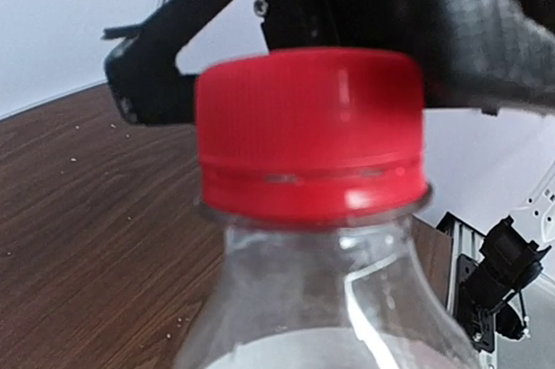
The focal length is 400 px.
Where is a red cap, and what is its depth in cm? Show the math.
Position in the image: (309, 133)
Edges: (307, 50), (315, 221)
Size in the image = √((315 - 307)² + (221 - 50)²) = 171 px
Actual size ≈ 2.5 cm
Depth = focal length × actual size / size in the image = 400 × 2.5 / 171 = 5.8 cm
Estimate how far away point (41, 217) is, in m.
0.37
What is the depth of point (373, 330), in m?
0.06
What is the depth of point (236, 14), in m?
0.69
